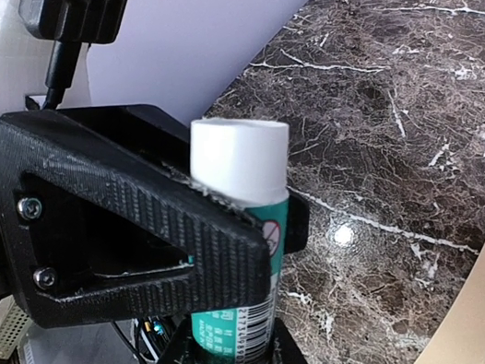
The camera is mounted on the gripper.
Is the envelope located at (483, 327) or is the spot at (142, 324) the farther one from the camera? Answer: The spot at (142, 324) is further.
how far between the glue stick located at (241, 181) and the envelope located at (483, 327)
(in mm) Answer: Roughly 312 mm.
Along the viewing direction, how far away is the glue stick located at (241, 181) in mm? Answer: 63 mm or so.
